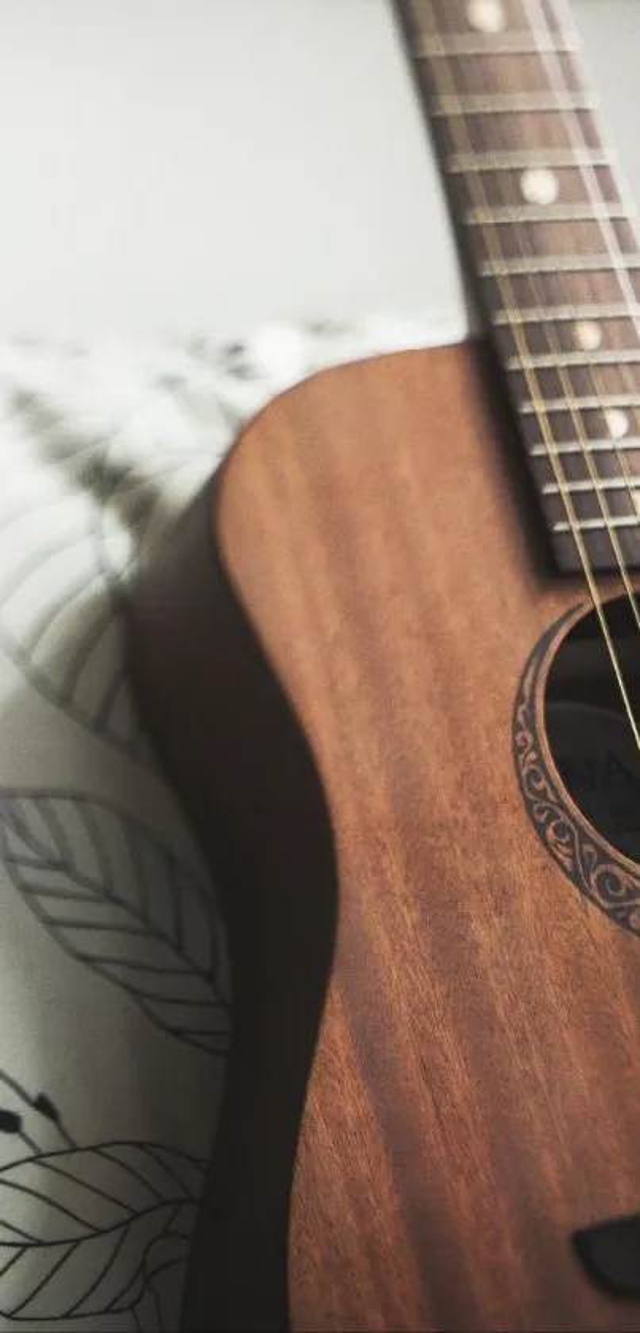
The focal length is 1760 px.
**What is the maximum extent of the fret wire at (508, 105) (cm)? Number only.**
5.0

**Estimate the distance between the camera and the fret wire at (508, 105). (in cm) Number only.**
52.4

